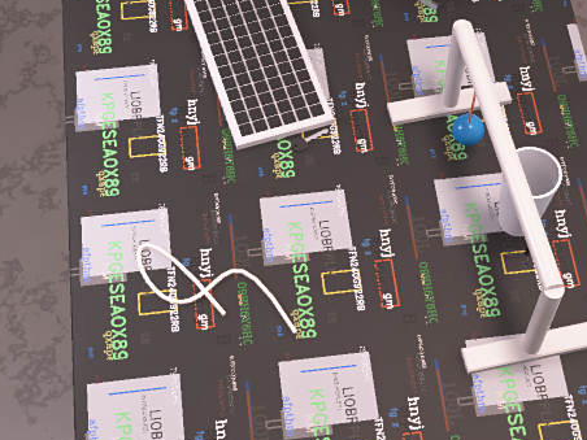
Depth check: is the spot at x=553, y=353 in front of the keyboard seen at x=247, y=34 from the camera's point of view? Yep
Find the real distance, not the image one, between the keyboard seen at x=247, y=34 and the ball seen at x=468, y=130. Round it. Best guess: 1 foot.
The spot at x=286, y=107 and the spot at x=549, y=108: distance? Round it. They're about 1 foot apart.
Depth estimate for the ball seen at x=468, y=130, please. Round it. About 5 feet from the camera.
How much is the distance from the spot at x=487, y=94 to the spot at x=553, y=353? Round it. Around 1 foot.
